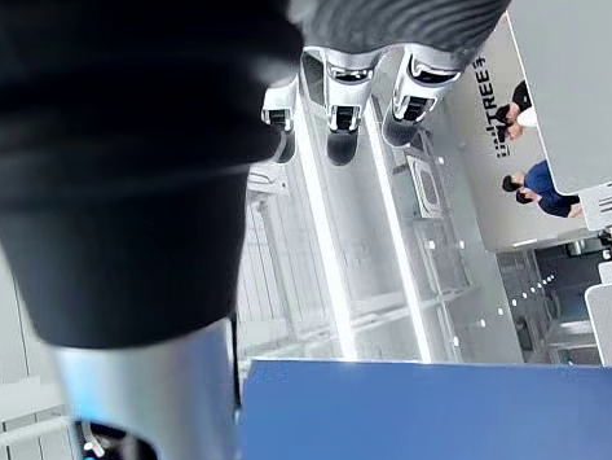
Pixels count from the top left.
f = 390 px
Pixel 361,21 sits 0.095 m from the camera.
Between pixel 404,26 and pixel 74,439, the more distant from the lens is pixel 404,26.
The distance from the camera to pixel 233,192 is 0.064 m.
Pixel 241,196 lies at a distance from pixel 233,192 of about 0.003 m.
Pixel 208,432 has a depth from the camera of 0.066 m.
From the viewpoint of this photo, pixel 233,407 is 0.073 m away.
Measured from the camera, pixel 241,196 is 0.066 m away.
